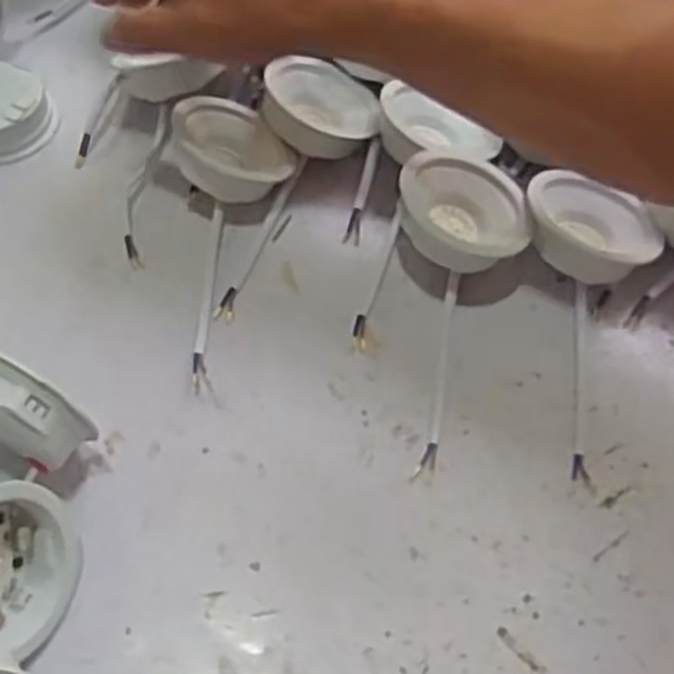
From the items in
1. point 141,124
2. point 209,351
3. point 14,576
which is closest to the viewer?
point 14,576

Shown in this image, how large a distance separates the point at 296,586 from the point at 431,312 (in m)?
0.16

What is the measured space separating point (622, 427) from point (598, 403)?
0.050ft

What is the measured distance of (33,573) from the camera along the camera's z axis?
38.6 cm

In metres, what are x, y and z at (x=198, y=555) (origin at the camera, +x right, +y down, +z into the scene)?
(-0.063, 0.098, 0.402)

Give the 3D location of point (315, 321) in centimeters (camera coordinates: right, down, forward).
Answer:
(-1.2, -0.8, 46.1)

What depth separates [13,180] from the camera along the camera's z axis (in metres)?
0.50

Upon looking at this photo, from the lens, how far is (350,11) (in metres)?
0.39

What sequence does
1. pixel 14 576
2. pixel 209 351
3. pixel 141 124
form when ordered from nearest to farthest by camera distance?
pixel 14 576, pixel 209 351, pixel 141 124

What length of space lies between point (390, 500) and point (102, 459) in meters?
0.14

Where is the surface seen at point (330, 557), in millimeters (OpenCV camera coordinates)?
(-4, 98, 406)

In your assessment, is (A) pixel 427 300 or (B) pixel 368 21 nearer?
(B) pixel 368 21

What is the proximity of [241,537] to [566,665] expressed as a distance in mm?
146

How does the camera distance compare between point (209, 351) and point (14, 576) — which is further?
point (209, 351)

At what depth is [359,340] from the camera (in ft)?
1.50

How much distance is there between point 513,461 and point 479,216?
0.13 meters

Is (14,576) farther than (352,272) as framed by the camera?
No

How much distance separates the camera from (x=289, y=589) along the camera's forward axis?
1.307 ft

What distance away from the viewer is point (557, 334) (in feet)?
1.54

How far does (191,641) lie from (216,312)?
0.530 ft

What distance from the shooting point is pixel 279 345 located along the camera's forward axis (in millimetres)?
452

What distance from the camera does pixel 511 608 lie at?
1.311 feet

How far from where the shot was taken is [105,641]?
379mm
